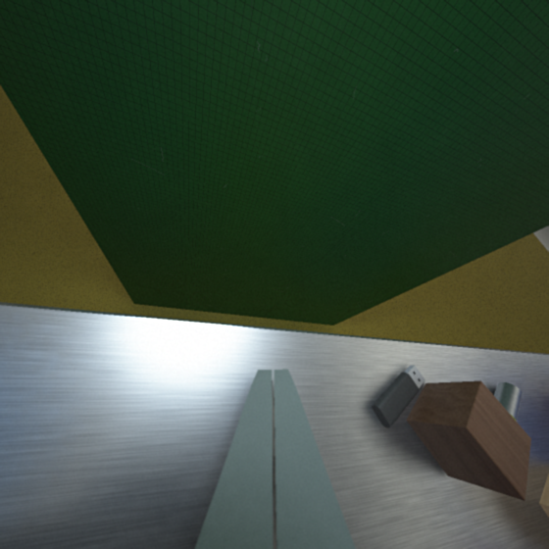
In three-dimensional space, how far apart are the cube located at (473, 436) and the USB stick located at (398, 396) (m)?
0.036
Now determine: the cube located at (473, 436) or point (326, 186), which is farther from the camera?
point (326, 186)
Tell which is farther away: the USB stick located at (398, 396) or point (327, 289).
point (327, 289)
please estimate depth for point (459, 161)
Use m.
0.326
